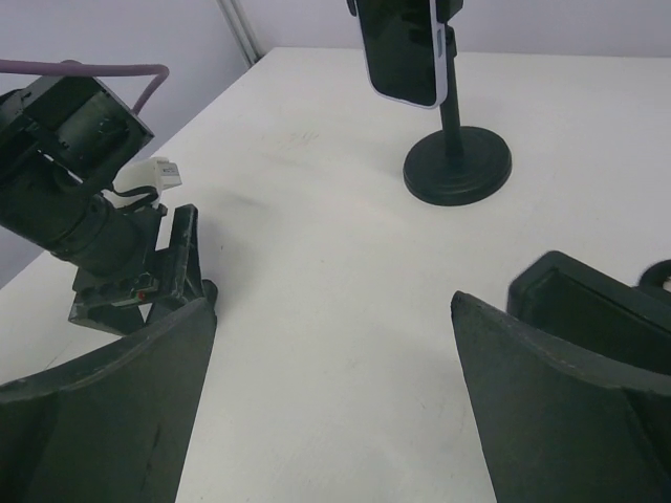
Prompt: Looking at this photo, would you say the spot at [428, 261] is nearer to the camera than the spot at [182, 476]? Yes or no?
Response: no

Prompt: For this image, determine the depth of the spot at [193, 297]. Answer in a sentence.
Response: The spot at [193, 297] has a depth from the camera of 0.367 metres.

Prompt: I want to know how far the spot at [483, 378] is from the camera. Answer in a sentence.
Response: The estimated depth of the spot at [483, 378] from the camera is 0.119 metres.

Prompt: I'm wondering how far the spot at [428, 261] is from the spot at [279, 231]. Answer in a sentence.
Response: Measured point to point, the spot at [279, 231] and the spot at [428, 261] are 0.178 metres apart.

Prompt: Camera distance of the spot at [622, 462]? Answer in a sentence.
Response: As far as I can tell, the spot at [622, 462] is 0.063 metres from the camera.

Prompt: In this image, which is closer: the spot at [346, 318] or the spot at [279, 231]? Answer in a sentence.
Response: For the spot at [346, 318] versus the spot at [279, 231], closer to the camera is the spot at [346, 318].

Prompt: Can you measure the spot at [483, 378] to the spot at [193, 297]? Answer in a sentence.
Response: The spot at [483, 378] and the spot at [193, 297] are 0.301 metres apart.

